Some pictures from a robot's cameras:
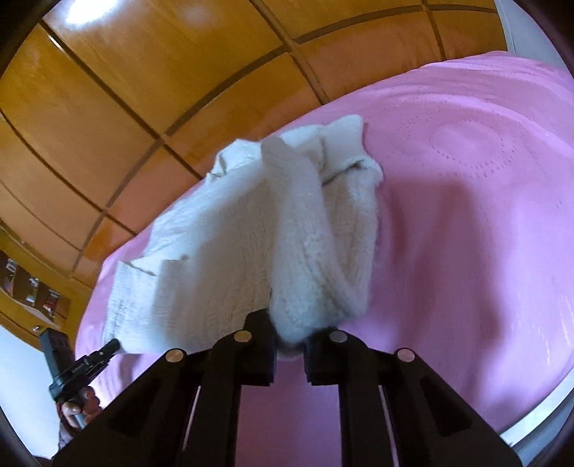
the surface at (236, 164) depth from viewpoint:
0.405 m
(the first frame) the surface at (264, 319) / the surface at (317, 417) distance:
0.105 m
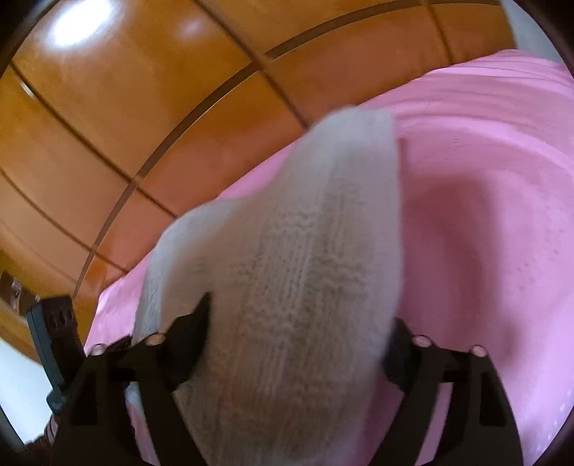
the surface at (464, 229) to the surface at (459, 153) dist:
0.090 m
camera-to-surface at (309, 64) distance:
0.298 m
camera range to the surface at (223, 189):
0.472 m
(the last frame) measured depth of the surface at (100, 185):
0.400 m
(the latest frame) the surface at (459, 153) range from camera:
0.149 m
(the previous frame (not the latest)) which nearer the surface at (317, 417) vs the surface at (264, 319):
the surface at (264, 319)
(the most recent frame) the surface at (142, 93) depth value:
0.285 m
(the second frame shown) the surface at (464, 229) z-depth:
0.117 m
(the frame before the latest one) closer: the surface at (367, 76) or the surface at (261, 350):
the surface at (261, 350)
